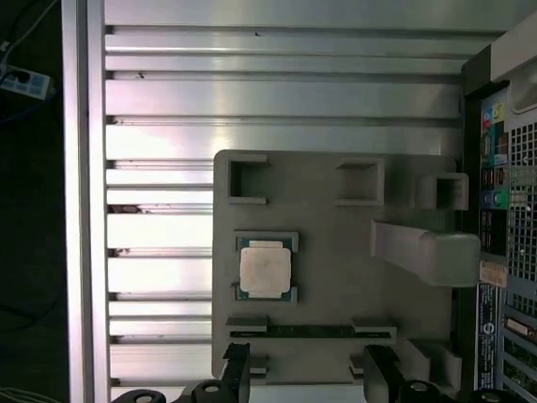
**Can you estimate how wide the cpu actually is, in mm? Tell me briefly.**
Around 43 mm, I'd say.

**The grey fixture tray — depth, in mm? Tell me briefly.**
Estimated at 331 mm.

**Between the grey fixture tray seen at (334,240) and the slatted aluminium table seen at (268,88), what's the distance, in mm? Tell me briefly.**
Around 147 mm.

